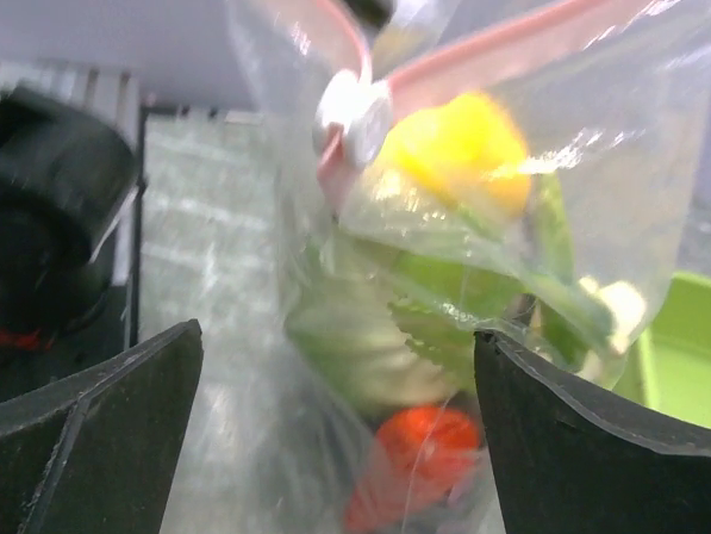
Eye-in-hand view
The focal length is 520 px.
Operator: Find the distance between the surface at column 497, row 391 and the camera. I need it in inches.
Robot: 5.0 inches.
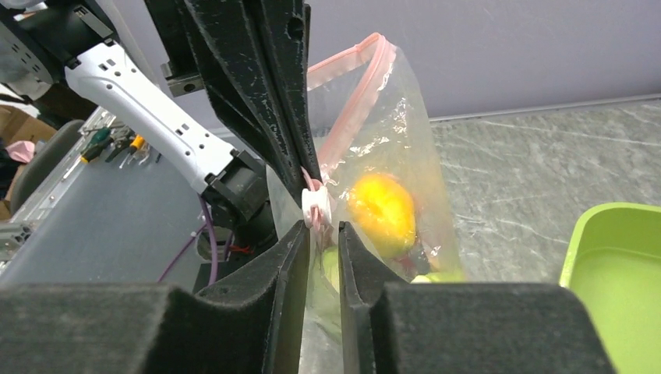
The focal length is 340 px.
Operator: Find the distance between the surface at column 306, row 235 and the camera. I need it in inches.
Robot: 5.1 inches.
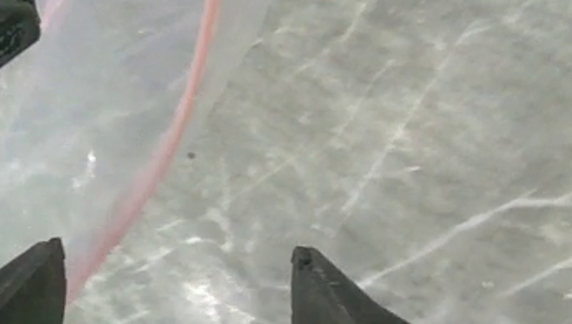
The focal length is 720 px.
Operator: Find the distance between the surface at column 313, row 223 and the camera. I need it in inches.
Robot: 12.7 inches.
